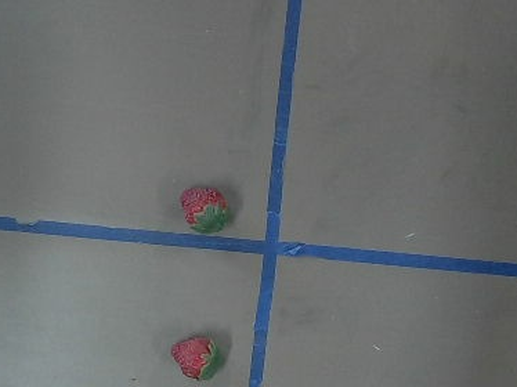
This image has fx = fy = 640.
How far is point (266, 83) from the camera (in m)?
0.465
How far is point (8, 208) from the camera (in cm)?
47.2
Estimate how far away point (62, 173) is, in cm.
47.0
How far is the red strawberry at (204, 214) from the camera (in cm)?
45.1
